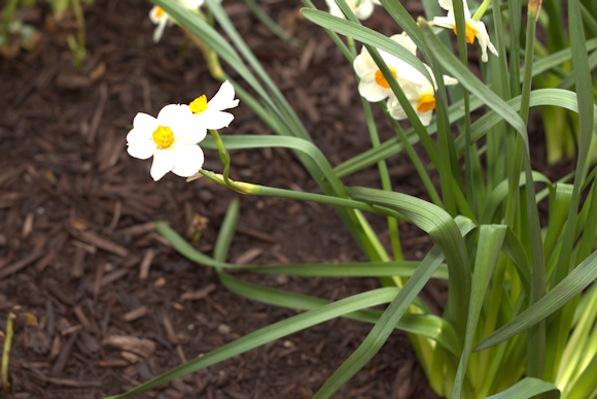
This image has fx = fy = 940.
Physically, the daffodil cluster @ column 179, row 133 is about 5.7 centimeters in length.
As the crow flies, the long green leaf @ column 270, row 335 to the daffodil cluster @ column 179, row 133 is 14.4 centimeters.
Between the long green leaf @ column 270, row 335 and the daffodil cluster @ column 179, row 133, the one lying at greater depth is the long green leaf.
